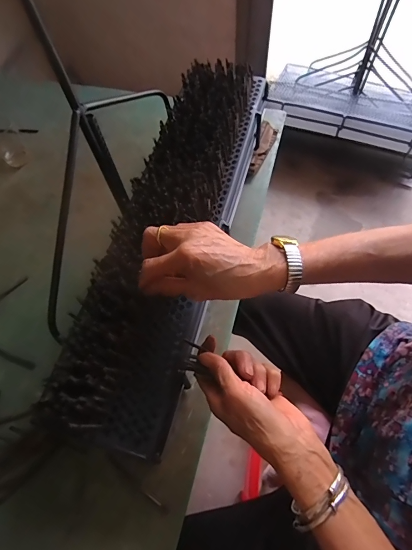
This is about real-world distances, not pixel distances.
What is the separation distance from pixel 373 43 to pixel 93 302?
4.098ft

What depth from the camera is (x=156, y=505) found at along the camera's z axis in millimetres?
398

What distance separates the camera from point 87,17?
154.4 cm

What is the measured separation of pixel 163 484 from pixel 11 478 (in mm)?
185

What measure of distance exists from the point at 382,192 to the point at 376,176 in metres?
0.082

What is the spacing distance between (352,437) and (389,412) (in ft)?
0.281

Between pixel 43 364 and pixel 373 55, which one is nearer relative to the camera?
pixel 43 364

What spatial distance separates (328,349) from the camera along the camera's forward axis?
1.734 feet

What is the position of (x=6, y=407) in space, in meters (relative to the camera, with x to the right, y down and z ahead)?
(-0.270, 0.179, 0.460)

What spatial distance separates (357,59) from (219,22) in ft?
2.013

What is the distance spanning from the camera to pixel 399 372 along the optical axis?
0.442 metres

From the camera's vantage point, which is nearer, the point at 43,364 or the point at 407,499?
the point at 407,499

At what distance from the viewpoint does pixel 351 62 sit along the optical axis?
1.333 metres

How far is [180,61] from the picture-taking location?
1704 mm

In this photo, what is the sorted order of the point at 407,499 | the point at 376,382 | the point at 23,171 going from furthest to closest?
the point at 23,171, the point at 376,382, the point at 407,499

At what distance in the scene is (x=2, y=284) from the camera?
544mm

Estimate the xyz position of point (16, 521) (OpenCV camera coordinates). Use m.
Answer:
(-0.222, 0.288, 0.397)

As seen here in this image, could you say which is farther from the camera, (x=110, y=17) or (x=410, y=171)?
(x=110, y=17)

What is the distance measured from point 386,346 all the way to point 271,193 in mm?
935

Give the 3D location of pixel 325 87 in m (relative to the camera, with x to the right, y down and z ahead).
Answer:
(0.458, -0.717, 1.304)

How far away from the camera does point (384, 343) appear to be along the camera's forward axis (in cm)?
48.5

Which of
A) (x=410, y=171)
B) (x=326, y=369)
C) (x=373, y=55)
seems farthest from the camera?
(x=410, y=171)

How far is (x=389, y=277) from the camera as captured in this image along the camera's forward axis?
1.245ft
